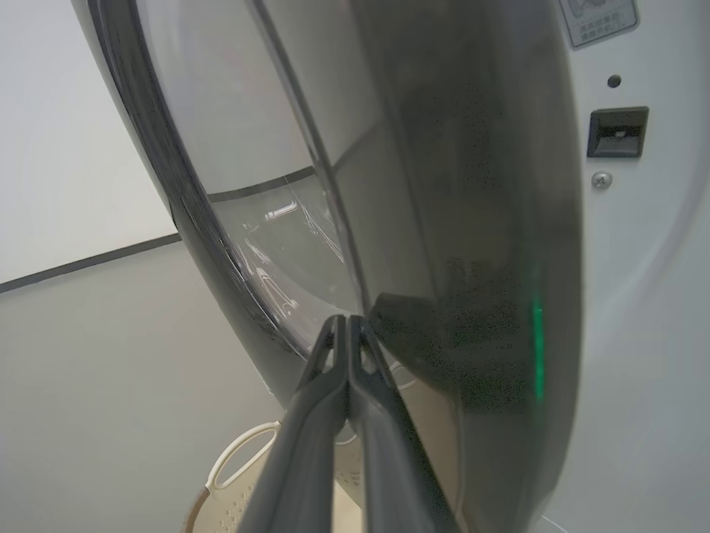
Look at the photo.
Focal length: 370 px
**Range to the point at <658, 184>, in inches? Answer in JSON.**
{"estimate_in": 6.0}

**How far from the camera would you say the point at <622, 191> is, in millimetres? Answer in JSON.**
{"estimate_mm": 164}

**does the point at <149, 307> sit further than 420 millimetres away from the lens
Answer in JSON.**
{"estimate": true}

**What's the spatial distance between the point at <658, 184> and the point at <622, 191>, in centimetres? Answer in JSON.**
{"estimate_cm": 1.3}

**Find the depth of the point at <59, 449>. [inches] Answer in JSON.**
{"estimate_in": 25.2}

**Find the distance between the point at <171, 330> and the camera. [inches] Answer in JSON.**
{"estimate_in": 35.5}

